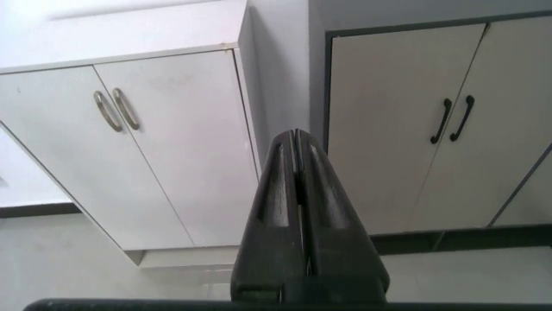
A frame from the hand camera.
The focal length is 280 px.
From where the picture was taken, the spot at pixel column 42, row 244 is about 109.8cm away.
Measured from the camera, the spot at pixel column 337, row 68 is 51.4cm away.
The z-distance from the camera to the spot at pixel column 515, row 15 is 47.7cm.
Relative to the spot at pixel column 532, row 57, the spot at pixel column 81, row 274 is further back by 47.9cm.
